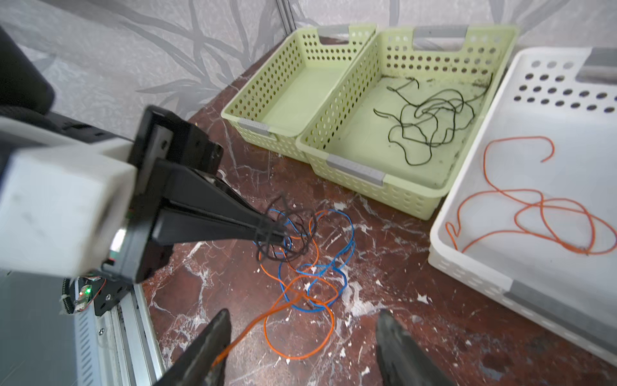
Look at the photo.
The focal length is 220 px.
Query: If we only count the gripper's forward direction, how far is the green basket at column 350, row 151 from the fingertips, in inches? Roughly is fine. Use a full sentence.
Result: Along the gripper's pointing direction, the green basket at column 350, row 151 lies ahead of the fingertips by 13 inches.
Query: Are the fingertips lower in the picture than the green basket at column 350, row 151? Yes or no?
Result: Yes.
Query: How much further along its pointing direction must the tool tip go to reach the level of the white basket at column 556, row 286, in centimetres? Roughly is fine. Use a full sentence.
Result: Depth-wise, along the approach, the white basket at column 556, row 286 lies in front of the fingers by 10 centimetres.
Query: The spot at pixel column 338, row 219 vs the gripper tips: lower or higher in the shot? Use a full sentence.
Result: In the shot, the spot at pixel column 338, row 219 appears higher than the gripper tips.
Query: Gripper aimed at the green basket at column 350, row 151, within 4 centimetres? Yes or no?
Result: No
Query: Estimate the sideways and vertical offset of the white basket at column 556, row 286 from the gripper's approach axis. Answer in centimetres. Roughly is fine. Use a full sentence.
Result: The alignment correction needed for the white basket at column 556, row 286 in the gripper frame is 26 centimetres right and 9 centimetres down.
